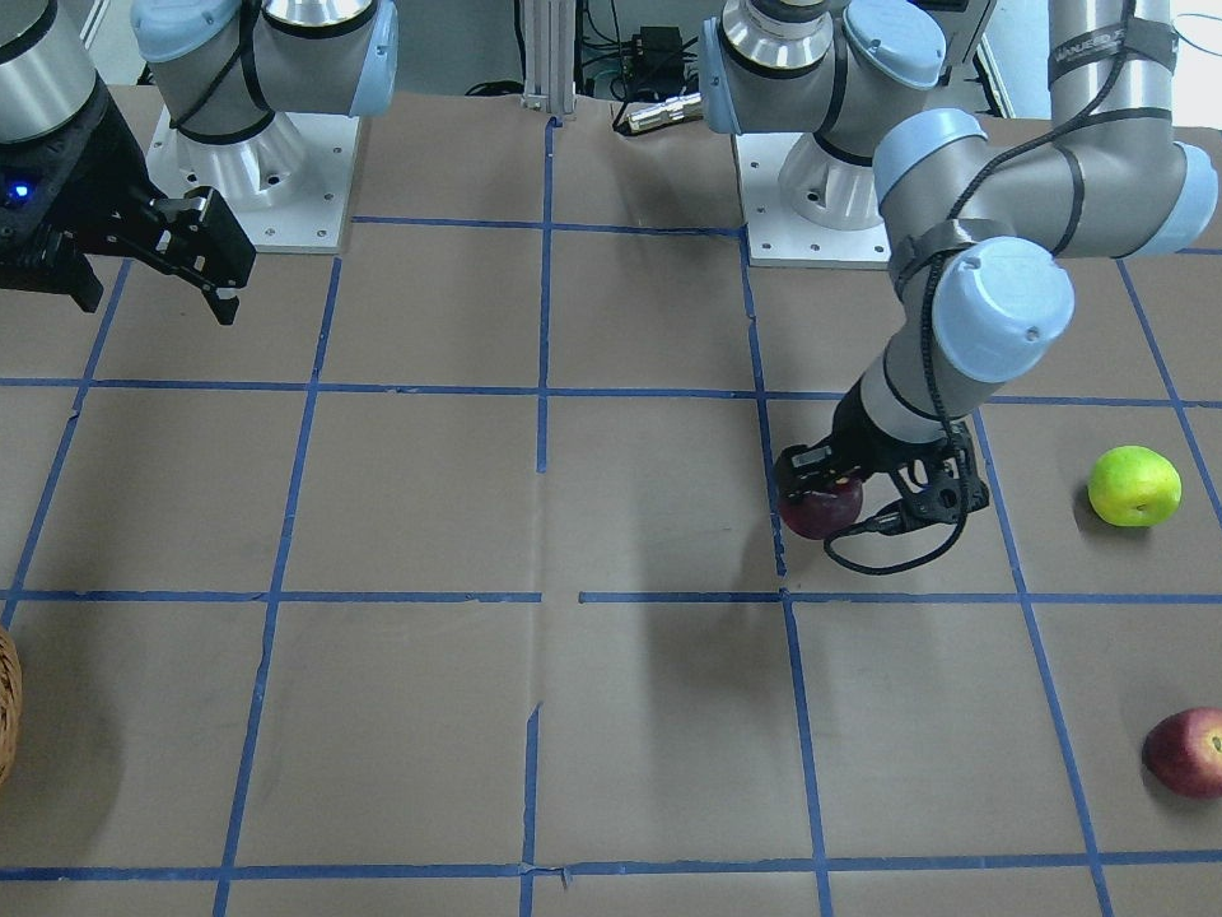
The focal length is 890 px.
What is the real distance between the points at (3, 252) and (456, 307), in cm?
62.9
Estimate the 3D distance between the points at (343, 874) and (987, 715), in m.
0.583
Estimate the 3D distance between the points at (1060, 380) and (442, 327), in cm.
70.7
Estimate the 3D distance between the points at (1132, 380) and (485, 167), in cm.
82.1
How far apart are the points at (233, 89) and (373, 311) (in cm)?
26.5
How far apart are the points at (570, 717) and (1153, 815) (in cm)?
51.7
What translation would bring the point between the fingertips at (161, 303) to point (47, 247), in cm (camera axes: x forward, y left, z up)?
-17.1, -3.3, -0.5
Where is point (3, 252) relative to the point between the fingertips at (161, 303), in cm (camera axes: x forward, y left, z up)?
-17.9, -1.8, -0.9
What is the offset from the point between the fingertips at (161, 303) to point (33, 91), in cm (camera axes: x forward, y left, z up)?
-18.2, -3.4, 6.5
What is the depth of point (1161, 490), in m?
0.863
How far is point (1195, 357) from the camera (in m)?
1.039
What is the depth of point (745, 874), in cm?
74.0
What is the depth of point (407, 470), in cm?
91.6
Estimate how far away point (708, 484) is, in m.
0.924
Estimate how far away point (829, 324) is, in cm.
103.9
